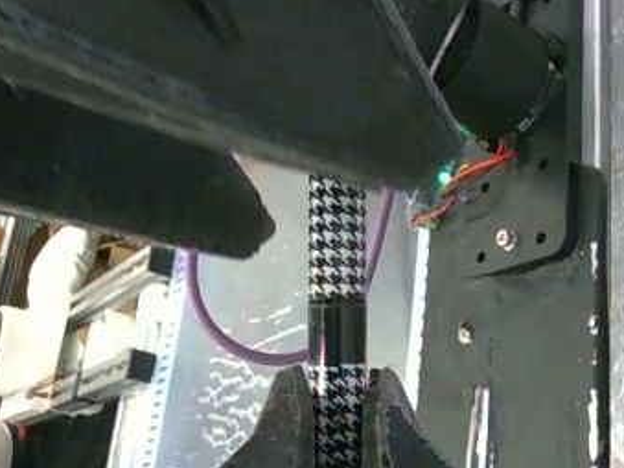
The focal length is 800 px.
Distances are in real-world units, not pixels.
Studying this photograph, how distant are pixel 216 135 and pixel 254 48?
0.039 feet

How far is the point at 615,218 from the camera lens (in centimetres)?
35.6

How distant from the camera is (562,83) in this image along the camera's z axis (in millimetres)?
399

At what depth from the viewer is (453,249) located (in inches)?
17.23

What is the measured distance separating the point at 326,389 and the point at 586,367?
25.0cm

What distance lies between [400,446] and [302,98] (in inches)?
1.83

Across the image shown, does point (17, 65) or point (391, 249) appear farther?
point (391, 249)

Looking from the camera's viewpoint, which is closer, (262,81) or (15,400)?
(262,81)

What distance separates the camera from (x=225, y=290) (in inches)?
26.81

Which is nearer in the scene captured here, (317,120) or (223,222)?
(317,120)

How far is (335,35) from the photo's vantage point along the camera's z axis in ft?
0.350

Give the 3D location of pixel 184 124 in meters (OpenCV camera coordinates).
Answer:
(-0.015, -0.013, 0.098)

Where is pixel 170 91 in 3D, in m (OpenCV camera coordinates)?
(-0.016, -0.017, 0.096)

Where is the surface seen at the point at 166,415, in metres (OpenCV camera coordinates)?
(-0.128, 0.161, 0.702)

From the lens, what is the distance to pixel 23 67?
0.295 ft

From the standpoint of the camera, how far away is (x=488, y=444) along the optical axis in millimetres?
371

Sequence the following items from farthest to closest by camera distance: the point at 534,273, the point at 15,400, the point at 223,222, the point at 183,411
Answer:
the point at 15,400
the point at 183,411
the point at 534,273
the point at 223,222

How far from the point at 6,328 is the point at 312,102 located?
37.35 inches

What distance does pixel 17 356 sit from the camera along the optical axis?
0.958 meters

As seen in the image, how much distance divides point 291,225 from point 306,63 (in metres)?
0.510

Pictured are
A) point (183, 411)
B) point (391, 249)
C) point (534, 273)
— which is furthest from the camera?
point (183, 411)

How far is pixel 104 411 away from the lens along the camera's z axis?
2.950ft

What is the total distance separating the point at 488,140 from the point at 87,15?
348 millimetres
